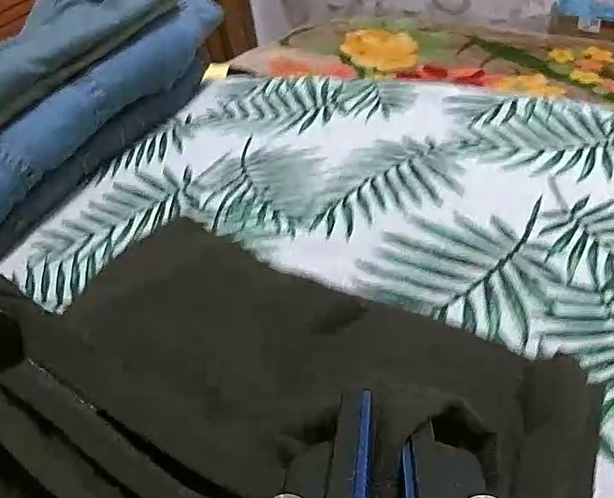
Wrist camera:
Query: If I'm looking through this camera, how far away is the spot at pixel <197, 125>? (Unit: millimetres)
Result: Estimated at 440 mm.
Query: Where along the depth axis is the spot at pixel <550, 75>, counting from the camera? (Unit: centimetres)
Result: About 108.0 cm from the camera.
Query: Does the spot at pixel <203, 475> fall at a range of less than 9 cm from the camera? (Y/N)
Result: N
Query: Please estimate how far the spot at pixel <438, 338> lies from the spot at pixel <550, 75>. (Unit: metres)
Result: Straight line: 1.072 m.
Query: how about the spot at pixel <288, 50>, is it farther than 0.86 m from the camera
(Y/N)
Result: Y
